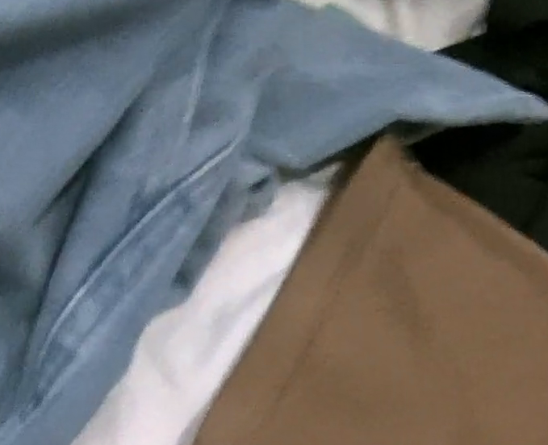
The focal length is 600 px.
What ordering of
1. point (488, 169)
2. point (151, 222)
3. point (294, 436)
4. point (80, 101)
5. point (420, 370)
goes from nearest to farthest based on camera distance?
point (80, 101), point (151, 222), point (294, 436), point (420, 370), point (488, 169)

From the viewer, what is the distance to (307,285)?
0.23 meters

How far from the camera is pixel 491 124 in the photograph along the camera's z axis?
302mm

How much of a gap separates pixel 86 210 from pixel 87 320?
0.103ft

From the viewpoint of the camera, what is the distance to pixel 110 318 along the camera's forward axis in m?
0.16

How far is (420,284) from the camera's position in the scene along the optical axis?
251 millimetres

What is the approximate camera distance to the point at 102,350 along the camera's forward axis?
0.527ft

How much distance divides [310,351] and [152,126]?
0.10 meters

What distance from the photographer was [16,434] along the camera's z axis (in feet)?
0.49

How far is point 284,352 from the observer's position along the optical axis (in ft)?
0.71

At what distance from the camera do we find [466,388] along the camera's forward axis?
0.24m

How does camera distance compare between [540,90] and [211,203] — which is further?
[540,90]

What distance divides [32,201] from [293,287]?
115 mm

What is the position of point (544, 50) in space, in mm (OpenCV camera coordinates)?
(150, -105, 309)

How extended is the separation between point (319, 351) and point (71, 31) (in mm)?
144

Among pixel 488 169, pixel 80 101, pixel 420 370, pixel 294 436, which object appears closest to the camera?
pixel 80 101

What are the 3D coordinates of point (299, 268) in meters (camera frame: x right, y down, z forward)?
(0.010, 0.018, 0.238)

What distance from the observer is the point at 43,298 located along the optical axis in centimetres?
16.4

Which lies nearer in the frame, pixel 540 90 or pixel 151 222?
pixel 151 222

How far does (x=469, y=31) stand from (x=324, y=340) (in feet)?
0.71

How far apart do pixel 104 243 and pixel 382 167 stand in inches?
5.44

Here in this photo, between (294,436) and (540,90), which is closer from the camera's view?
(294,436)

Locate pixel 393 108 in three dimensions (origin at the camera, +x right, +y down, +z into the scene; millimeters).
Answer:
(52, -52, 262)
